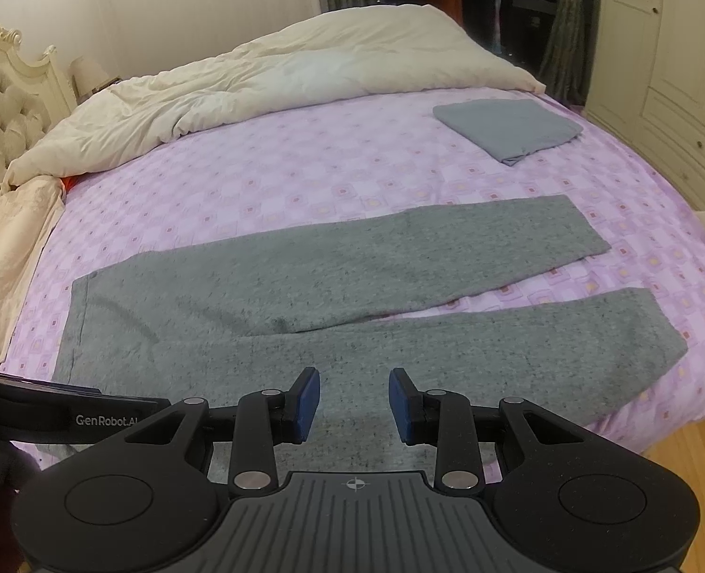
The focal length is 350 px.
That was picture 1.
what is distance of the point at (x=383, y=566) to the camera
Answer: 3.7 centimetres
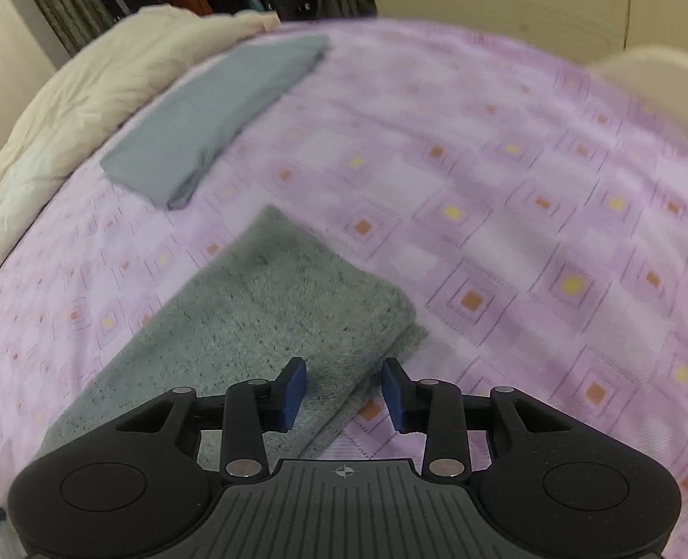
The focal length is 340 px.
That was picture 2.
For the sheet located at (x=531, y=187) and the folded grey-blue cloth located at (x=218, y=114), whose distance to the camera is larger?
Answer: The folded grey-blue cloth
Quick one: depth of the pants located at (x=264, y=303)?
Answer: 18.6 centimetres
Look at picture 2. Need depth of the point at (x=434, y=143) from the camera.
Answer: 23.6 centimetres
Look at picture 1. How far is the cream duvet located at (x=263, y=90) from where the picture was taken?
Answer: 76.4 centimetres
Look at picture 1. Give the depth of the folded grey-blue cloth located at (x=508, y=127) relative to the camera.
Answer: 60.5 centimetres
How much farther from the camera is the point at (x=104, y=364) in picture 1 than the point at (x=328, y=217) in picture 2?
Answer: 8.6 centimetres
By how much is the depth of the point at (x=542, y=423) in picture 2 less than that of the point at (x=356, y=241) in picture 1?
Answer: 35.6 centimetres
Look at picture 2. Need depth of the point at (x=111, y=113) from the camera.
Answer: 48.9 centimetres
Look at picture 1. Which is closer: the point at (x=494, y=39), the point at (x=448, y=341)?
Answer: The point at (x=448, y=341)
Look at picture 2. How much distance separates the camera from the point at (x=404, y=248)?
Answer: 19.7 centimetres
